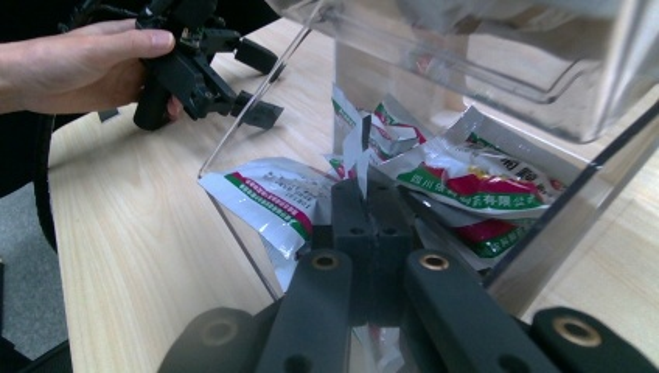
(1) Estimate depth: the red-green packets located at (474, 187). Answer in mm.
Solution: 121 millimeters
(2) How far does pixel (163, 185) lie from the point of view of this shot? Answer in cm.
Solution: 28.2 centimeters
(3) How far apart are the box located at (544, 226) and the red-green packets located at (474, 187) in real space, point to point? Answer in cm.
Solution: 4.2 centimeters
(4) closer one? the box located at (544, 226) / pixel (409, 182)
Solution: The box located at (544, 226)
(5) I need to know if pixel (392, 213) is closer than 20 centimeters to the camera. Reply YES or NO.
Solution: YES
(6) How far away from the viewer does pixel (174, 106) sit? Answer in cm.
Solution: 31.4 centimeters
